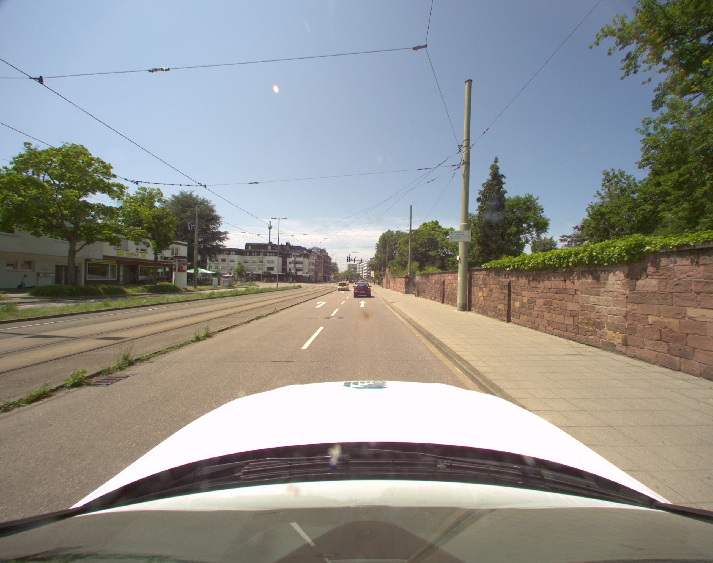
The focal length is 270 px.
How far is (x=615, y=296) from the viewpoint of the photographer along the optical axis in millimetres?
5167

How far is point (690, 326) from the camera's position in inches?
157

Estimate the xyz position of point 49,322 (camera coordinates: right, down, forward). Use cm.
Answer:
(-1023, 137, 875)

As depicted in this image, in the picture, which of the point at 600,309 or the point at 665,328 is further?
the point at 600,309

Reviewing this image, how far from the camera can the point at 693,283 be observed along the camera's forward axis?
13.0 ft

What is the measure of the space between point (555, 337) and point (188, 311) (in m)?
13.9

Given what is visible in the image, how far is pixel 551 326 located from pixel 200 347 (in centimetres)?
863

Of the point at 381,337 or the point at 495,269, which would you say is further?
the point at 495,269

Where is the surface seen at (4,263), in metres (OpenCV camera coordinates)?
(-30.37, -1.36, 22.72)

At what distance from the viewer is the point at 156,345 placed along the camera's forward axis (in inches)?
235

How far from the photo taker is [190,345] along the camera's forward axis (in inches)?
248

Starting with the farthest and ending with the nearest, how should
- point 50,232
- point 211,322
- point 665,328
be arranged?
point 50,232, point 211,322, point 665,328

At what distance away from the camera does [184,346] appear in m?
6.13

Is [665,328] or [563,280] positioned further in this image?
[563,280]

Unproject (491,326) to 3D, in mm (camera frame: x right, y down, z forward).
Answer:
(3866, 1372, 7906)

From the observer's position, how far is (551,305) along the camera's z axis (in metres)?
6.97

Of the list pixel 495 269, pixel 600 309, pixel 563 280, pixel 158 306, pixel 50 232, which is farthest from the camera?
pixel 50 232

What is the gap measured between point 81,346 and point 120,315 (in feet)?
18.7

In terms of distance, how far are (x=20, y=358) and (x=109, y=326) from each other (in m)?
3.47

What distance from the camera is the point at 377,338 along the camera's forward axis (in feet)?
22.5

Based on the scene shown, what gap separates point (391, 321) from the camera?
9.56 metres

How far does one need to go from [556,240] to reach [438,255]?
88.8ft

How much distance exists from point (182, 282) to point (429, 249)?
39.3 meters
